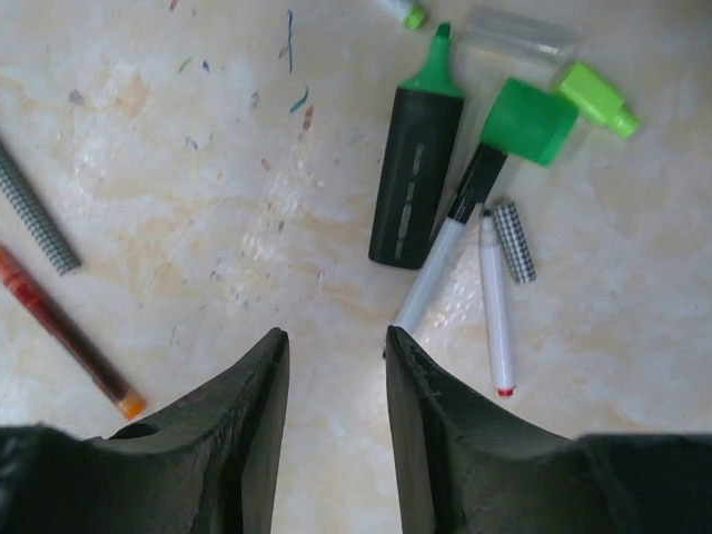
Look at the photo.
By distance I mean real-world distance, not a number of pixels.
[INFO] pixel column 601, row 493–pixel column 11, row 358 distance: 30.1 centimeters
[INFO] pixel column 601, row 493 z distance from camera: 3.2 centimeters
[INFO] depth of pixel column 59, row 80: 21.7 centimeters
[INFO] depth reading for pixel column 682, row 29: 18.8 centimeters
